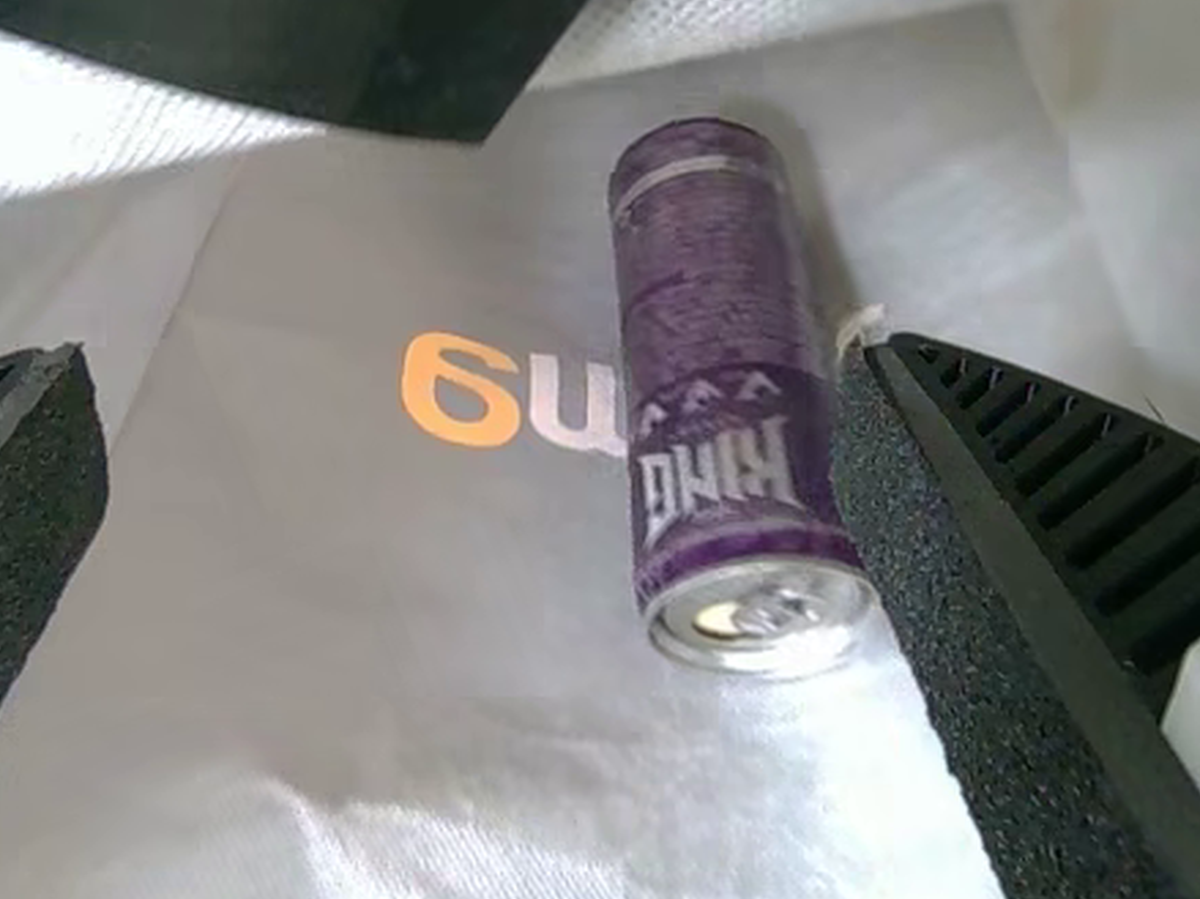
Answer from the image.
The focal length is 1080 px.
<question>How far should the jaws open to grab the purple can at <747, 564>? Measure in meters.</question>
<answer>Approximately 0.048 meters</answer>
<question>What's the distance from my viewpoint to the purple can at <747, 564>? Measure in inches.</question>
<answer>Approximately 8.8 inches</answer>
